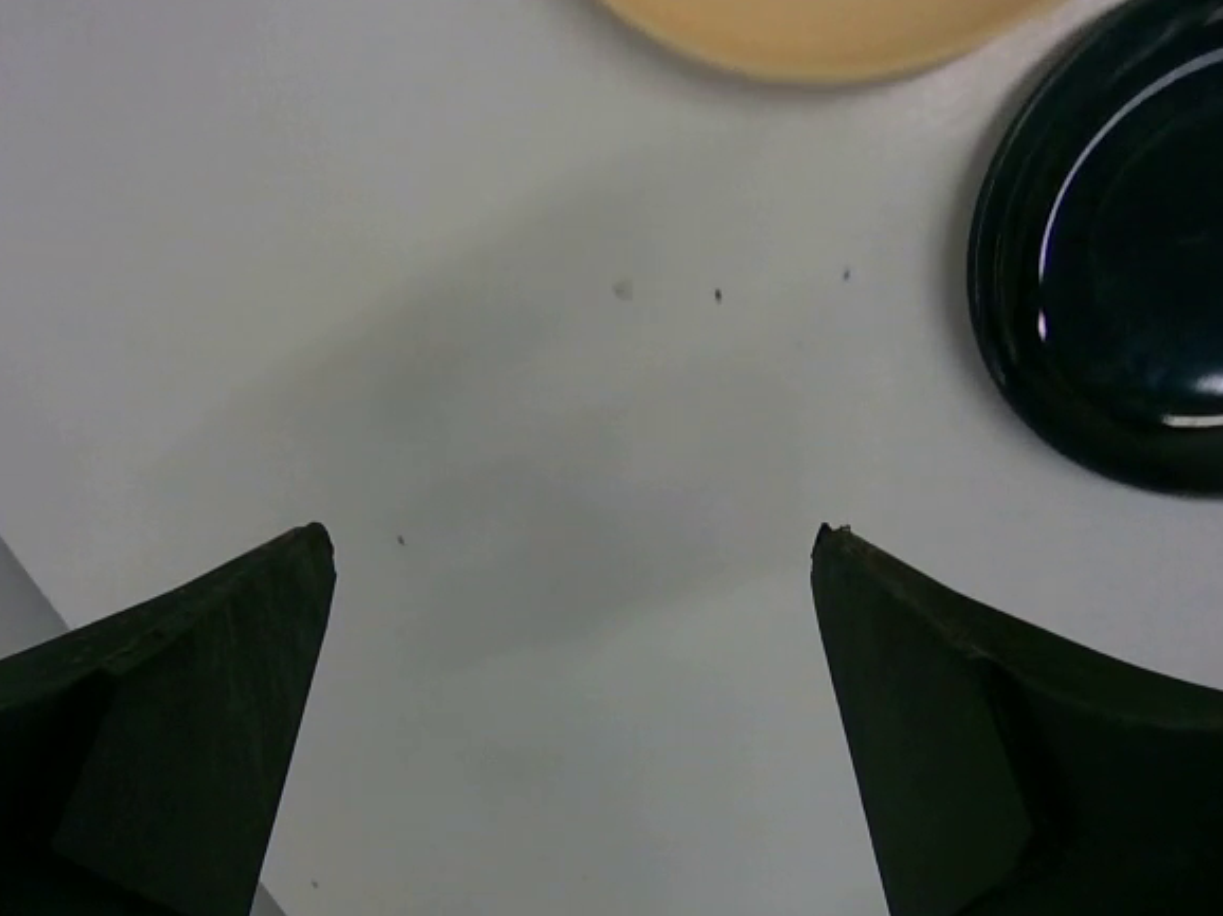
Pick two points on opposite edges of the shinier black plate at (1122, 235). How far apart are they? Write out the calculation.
Physical size ≈ 13.1 cm
Edges: (1121, 9), (1121, 479)
Size in pixels = 479 - 9 = 470 px
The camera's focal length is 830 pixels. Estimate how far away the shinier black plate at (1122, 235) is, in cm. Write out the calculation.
Distance from the camera = focal length * physical size / size in pixels = 830 * 13.1 / 470 = 23.1 cm
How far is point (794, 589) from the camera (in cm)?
30.4
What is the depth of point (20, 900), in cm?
7.2
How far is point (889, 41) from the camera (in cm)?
22.8
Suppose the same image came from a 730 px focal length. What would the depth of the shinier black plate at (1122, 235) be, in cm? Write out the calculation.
Distance from the camera = focal length * physical size / size in pixels = 730 * 13.1 / 470 = 20.3 cm
